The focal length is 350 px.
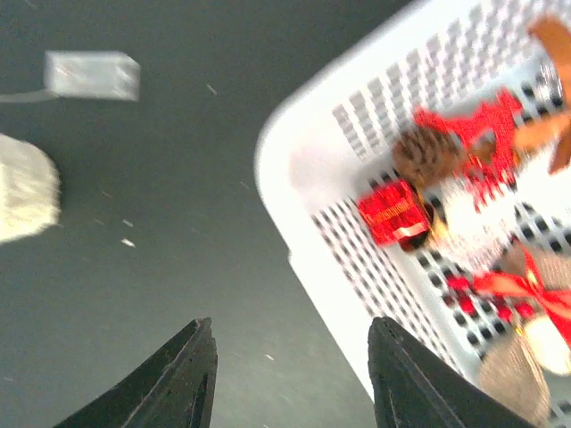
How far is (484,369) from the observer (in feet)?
0.758

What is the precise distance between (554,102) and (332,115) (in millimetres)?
157

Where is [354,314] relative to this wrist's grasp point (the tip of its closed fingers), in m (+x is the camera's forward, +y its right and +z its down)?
(0.066, 0.031, 0.013)

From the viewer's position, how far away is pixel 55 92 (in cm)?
31.2

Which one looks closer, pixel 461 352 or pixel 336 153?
pixel 336 153

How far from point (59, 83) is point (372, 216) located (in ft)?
0.976

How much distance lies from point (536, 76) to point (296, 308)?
0.229 metres

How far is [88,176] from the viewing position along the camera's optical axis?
321mm

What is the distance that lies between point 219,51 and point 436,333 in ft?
0.873

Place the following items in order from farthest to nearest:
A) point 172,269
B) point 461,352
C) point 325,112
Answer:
1. point 172,269
2. point 461,352
3. point 325,112

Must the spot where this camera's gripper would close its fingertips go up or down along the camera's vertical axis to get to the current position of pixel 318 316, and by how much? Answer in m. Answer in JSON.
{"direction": "down", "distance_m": 0.047}

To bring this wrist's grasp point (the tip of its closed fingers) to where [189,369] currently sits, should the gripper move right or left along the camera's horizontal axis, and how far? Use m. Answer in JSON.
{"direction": "left", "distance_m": 0.022}

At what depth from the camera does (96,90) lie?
305 mm

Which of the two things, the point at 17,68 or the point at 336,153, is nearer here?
the point at 336,153

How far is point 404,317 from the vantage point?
0.203 m

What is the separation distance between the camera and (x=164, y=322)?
30.9 centimetres

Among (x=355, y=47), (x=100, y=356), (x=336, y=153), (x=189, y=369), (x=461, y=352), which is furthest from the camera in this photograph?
(x=100, y=356)

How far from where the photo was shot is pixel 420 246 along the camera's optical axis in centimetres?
22.1

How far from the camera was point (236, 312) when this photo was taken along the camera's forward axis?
0.291 meters

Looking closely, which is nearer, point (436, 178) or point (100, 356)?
point (436, 178)

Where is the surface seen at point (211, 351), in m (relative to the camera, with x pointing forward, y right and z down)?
(0.093, -0.019, 0.037)

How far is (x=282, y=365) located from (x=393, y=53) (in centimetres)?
23.9

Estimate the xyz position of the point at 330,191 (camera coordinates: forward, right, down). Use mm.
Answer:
(210, 29, -14)

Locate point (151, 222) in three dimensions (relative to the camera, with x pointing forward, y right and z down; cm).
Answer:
(30.7, -11.5, 0.6)

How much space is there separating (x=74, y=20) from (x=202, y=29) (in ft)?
0.427

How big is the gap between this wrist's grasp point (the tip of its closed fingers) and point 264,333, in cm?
20.1

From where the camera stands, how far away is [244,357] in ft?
0.956
